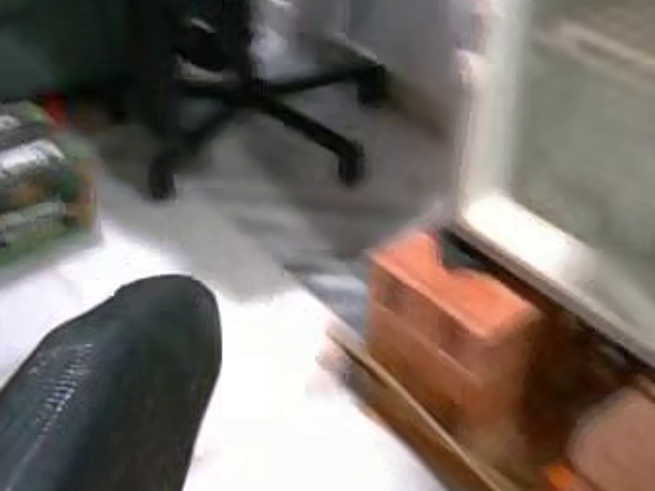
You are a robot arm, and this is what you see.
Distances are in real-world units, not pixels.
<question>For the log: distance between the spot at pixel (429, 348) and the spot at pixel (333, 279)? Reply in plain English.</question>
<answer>31.0 cm</answer>
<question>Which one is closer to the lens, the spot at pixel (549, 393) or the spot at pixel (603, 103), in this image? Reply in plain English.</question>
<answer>The spot at pixel (603, 103), I think.</answer>
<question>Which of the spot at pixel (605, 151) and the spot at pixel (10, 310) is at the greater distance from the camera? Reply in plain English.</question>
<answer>Probably the spot at pixel (10, 310).</answer>
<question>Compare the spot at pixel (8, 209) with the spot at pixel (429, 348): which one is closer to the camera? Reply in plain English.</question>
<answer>The spot at pixel (429, 348), by the look of it.</answer>
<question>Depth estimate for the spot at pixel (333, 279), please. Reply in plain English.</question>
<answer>Depth: 120.3 cm.</answer>
